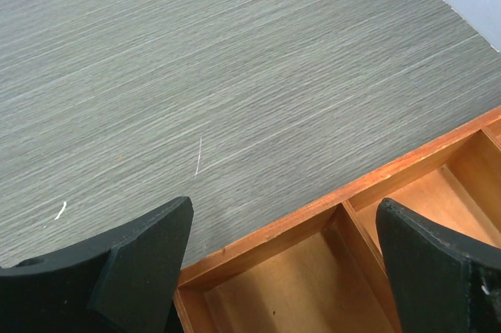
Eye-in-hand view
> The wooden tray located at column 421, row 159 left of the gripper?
Nope.
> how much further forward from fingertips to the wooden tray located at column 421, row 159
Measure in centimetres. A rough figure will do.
2 centimetres.
